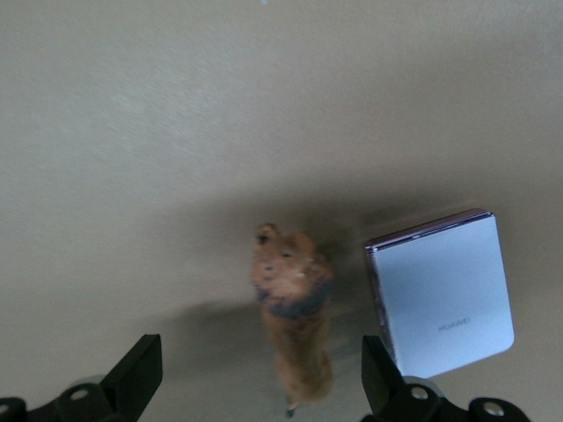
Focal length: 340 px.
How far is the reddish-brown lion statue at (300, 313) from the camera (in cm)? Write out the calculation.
Physical span: about 3.1 cm
Endpoints: (263, 324), (328, 306)
Apparent span = sqrt((328 - 263)^2 + (324 - 306)^2) = 67 px
Distance = focal length * physical span / apparent span = 340 * 3.1 / 67 = 15.7 cm
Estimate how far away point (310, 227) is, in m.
0.20
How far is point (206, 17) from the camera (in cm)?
17.5
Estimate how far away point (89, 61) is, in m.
0.17
